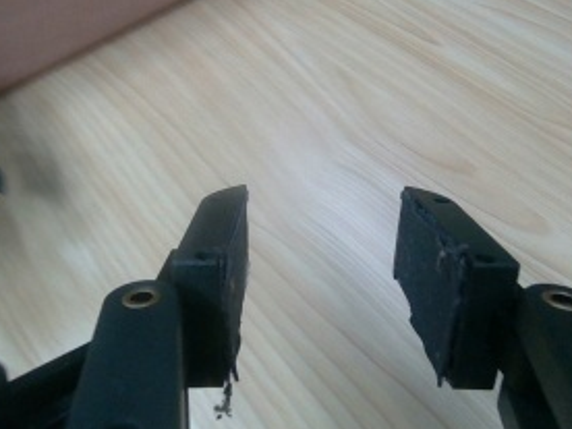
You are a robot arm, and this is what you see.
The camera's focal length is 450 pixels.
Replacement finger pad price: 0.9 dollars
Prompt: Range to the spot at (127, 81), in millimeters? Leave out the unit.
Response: 278

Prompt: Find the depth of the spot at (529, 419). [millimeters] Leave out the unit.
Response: 66

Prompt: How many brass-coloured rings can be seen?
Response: There are two brass-coloured rings.

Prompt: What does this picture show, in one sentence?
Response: Two worn black gripper fingers are held over a light wood-grain surface, with a blurry brownish-pink shape in the top left corner.

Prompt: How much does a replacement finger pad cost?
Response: A replacement finger pad costs 0.9 dollars.

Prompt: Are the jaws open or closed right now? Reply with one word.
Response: Open

